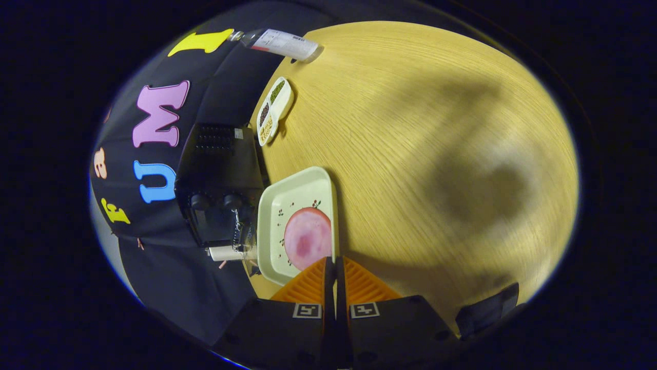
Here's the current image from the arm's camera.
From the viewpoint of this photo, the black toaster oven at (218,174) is twenty-five centimetres away.
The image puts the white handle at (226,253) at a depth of forty-nine centimetres.
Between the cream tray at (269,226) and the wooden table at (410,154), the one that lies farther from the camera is the cream tray.
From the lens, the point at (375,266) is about fourteen centimetres away.
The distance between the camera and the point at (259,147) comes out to thirty-nine centimetres.
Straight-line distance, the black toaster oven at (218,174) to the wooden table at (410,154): twenty-nine centimetres.
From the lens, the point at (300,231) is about twenty centimetres away.
